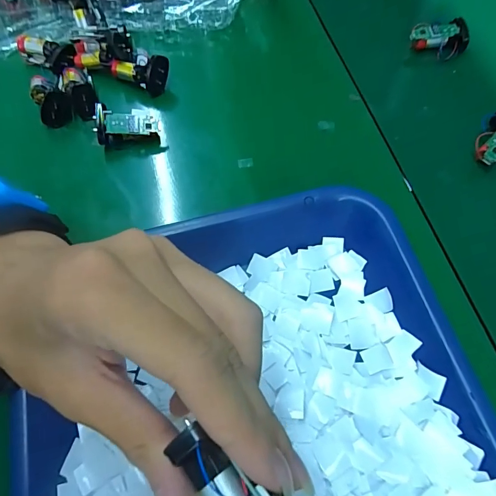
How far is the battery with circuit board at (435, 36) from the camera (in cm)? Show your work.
Opposite edges: (409, 39), (469, 39)
Real size ~ 5.8 cm
Apparent size = 469 - 409 = 60 px
Focal length ~ 380 px
Depth = focal length * real size / apparent size = 380 * 5.8 / 60 = 36.7 cm
